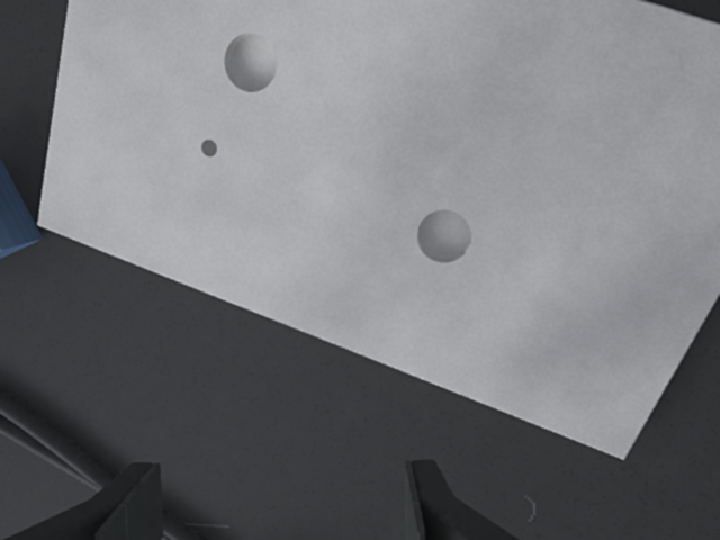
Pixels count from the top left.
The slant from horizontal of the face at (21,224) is 90 deg.
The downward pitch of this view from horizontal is 71 deg.
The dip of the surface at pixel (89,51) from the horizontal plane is 0 deg.
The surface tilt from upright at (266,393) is 90 deg.
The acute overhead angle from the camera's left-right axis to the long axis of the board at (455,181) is 18 deg.
